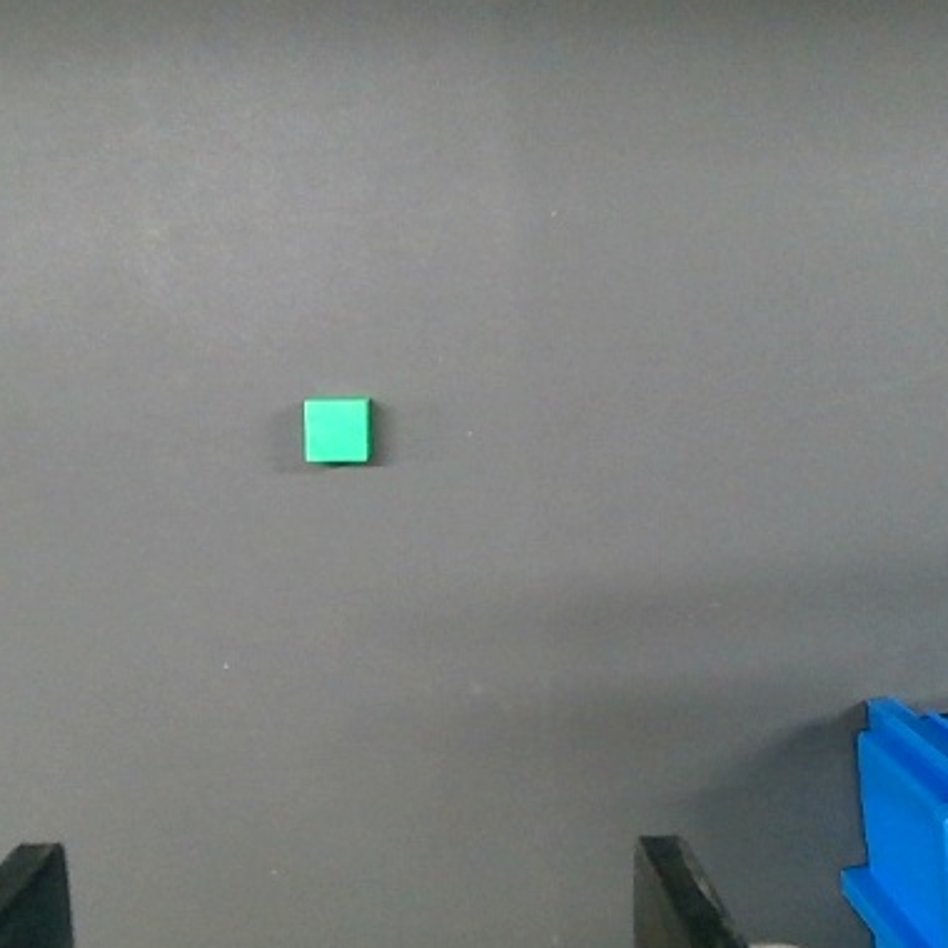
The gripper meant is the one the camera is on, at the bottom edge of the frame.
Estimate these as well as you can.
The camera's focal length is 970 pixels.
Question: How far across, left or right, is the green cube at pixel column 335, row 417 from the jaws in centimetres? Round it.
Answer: Left by 4cm

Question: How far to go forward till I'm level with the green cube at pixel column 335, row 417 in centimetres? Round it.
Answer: 40cm

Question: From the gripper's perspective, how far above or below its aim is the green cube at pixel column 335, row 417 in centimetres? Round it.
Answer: Up by 10cm

